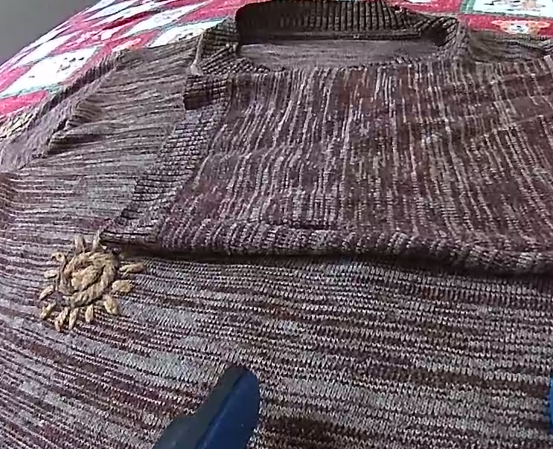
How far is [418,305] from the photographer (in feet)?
0.427

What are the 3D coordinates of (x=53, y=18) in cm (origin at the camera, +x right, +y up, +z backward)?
(-91.1, 77.5, -149.3)

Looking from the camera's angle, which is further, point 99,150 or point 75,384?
point 99,150

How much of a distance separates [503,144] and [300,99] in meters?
0.110

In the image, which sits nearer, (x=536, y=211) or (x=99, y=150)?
(x=536, y=211)

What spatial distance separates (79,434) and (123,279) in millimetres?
66

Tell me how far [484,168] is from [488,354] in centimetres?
8.3

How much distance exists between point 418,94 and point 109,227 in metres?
0.161

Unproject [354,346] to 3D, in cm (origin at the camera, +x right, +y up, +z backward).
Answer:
(2.2, -3.5, -12.7)

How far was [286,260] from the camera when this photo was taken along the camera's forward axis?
162 millimetres

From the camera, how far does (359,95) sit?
0.748 ft

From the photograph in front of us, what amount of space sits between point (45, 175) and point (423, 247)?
239 mm

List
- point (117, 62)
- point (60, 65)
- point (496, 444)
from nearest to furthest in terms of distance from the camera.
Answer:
point (496, 444)
point (117, 62)
point (60, 65)

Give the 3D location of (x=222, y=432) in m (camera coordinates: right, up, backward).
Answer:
(-0.013, -0.042, -0.088)

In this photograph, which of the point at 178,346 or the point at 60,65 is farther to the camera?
the point at 60,65

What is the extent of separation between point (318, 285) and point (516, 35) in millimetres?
222

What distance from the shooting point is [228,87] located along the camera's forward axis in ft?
0.846

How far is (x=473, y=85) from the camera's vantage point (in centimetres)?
21.4

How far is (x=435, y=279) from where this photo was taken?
0.135 metres

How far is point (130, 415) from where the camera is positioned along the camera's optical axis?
13.1 centimetres

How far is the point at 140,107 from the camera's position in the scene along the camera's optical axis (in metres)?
0.298

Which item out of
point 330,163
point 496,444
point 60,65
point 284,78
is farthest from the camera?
point 60,65

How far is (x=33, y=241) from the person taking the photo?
22.0cm
